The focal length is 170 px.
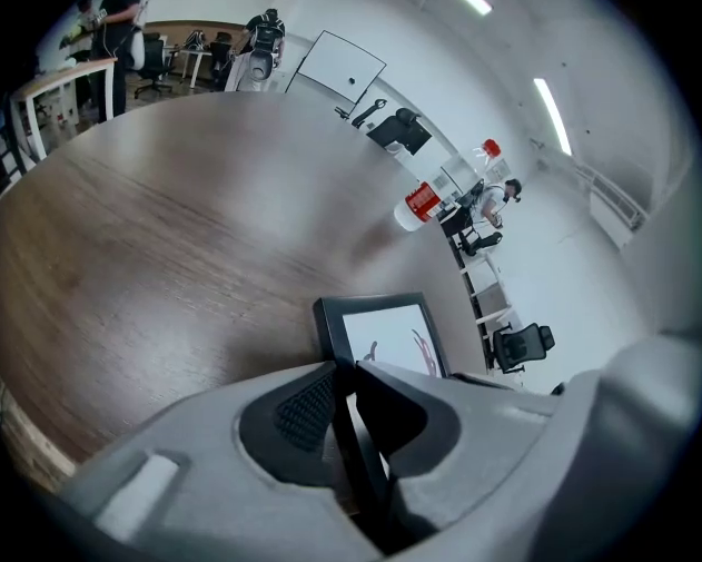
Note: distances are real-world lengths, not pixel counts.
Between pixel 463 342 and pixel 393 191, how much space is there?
0.387m

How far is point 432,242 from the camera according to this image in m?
0.400

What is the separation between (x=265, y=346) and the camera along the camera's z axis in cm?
9.3

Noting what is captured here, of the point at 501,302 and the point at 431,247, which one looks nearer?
the point at 431,247

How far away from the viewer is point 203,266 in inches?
3.48

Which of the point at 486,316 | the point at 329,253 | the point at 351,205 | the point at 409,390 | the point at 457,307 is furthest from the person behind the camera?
the point at 486,316

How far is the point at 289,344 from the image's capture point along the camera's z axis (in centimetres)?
10.3

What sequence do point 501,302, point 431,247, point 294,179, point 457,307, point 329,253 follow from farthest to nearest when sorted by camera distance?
point 501,302
point 431,247
point 457,307
point 294,179
point 329,253

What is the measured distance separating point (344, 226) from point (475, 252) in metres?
3.867

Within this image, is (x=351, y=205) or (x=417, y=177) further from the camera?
(x=417, y=177)

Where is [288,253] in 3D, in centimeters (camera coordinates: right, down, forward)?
(-5.2, -2.3, 13.5)

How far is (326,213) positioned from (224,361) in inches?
6.98

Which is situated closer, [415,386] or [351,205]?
[415,386]

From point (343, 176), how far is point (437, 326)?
11.65 inches

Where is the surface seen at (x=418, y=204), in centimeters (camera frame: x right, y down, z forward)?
(12.4, -13.9, 27.8)

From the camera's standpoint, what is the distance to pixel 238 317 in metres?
0.091

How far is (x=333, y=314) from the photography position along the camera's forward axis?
0.128 metres

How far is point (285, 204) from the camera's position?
0.159m

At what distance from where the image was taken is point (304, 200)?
7.03 inches

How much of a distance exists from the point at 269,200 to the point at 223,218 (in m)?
0.053

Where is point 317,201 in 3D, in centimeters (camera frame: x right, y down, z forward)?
(-4.1, -9.7, 19.3)

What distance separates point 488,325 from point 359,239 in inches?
134.70

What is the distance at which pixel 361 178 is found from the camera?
0.320 metres
